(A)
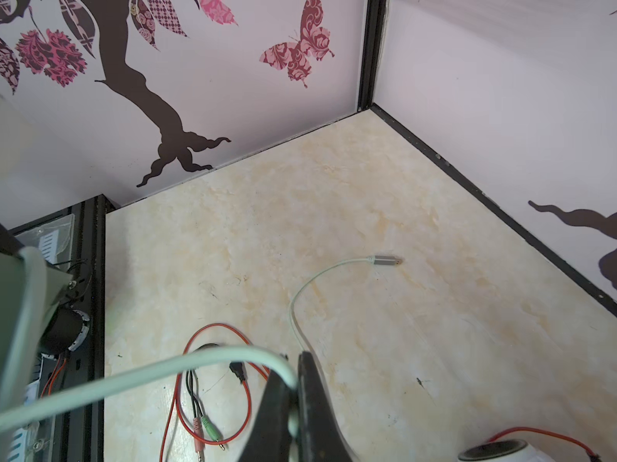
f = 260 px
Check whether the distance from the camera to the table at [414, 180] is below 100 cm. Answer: Yes.
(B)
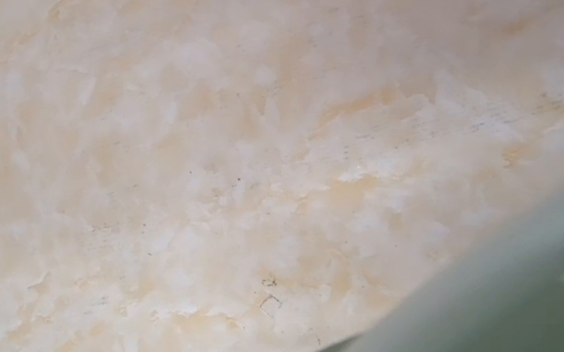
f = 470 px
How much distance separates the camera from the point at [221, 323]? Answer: About 33.6 cm.
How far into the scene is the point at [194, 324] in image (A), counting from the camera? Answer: About 41.8 cm.
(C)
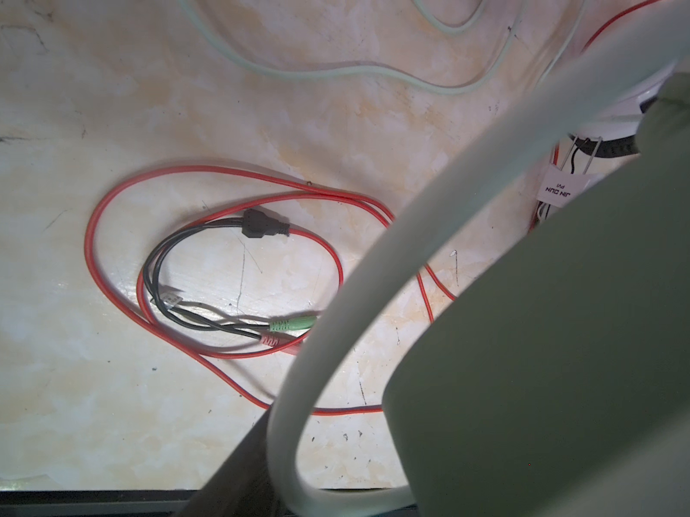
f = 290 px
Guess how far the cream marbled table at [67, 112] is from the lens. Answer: About 15.7 cm.
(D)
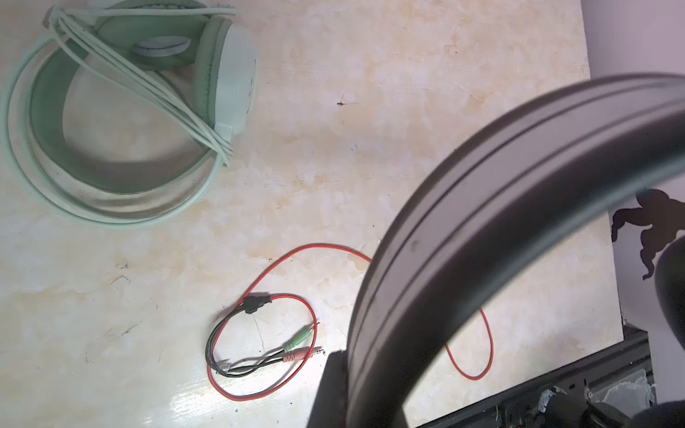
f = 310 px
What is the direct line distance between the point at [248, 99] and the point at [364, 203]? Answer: About 19.4 cm.
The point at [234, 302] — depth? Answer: About 35.2 cm.
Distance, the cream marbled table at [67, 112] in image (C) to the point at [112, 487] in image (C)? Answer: About 22.0 cm.
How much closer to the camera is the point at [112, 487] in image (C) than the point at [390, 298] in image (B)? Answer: 10.2 cm.
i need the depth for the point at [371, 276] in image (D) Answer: About 7.9 cm.
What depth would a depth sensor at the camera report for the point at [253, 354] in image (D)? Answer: About 35.9 cm.
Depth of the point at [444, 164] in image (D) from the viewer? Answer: About 7.2 cm.
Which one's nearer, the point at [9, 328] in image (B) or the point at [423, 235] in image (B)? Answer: The point at [423, 235] in image (B).
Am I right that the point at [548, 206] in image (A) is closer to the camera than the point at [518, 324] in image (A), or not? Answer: No.
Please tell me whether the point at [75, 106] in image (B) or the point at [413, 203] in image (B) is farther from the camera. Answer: The point at [75, 106] in image (B).
